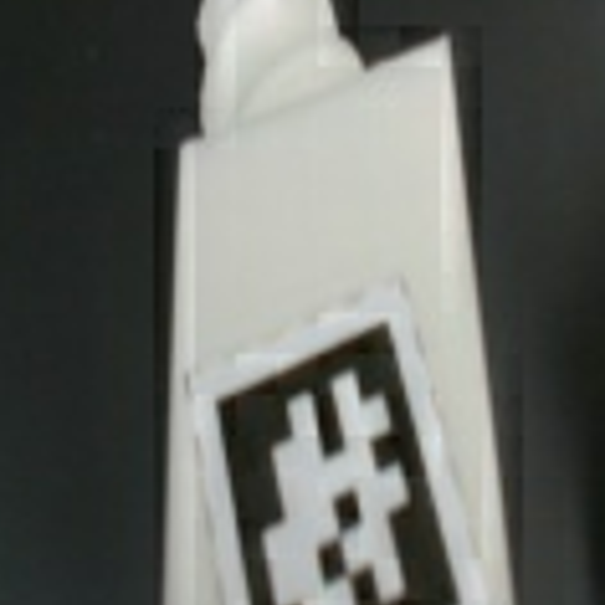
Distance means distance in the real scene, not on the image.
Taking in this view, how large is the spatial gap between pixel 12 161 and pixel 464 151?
115mm

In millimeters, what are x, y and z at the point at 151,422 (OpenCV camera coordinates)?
(-37, 17, 199)

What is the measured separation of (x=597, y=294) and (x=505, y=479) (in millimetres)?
36

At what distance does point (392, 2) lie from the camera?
0.702 ft

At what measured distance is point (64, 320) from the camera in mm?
200

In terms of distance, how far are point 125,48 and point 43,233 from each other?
0.034m

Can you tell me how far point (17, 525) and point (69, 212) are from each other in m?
0.045

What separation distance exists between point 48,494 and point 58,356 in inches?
0.76

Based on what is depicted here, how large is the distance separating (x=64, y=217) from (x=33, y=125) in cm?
1.6

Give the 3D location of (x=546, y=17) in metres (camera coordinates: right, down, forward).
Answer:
(0.064, -0.042, 0.215)

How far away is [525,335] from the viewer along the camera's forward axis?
206 millimetres

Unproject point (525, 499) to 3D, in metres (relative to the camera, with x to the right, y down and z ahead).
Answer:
(0.055, 0.027, 0.201)

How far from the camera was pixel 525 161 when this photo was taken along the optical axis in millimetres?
211

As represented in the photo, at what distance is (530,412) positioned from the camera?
20.4 cm

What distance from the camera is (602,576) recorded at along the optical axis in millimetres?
200

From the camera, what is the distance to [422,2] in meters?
0.214

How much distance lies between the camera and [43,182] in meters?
0.204

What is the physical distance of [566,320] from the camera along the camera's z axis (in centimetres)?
20.7
